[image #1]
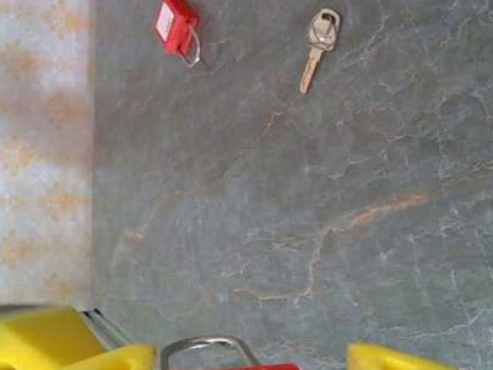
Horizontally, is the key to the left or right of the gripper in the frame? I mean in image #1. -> right
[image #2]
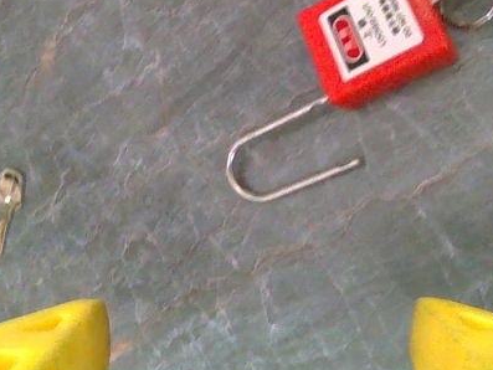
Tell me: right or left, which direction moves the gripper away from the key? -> right
